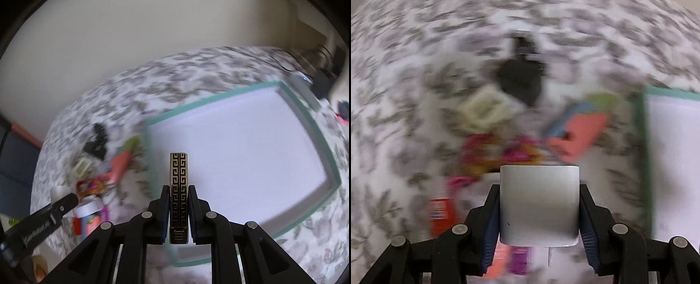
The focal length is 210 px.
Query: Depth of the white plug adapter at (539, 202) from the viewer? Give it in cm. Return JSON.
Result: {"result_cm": 9.8}
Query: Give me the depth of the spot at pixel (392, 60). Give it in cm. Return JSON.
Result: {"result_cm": 28.6}
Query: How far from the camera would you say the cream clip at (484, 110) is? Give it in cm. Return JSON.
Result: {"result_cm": 21.1}
